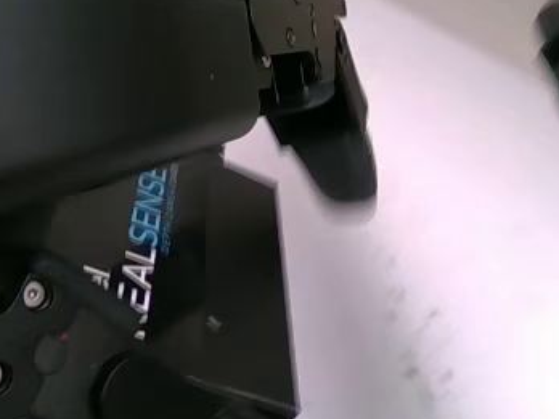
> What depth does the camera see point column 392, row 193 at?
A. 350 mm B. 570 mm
A
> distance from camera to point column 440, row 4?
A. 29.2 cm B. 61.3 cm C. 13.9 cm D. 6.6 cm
B
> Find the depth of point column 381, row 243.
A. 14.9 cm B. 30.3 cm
B
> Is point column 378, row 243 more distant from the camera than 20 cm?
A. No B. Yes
B
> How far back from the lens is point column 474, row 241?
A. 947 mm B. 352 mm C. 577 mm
B
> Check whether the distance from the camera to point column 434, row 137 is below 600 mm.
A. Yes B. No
A
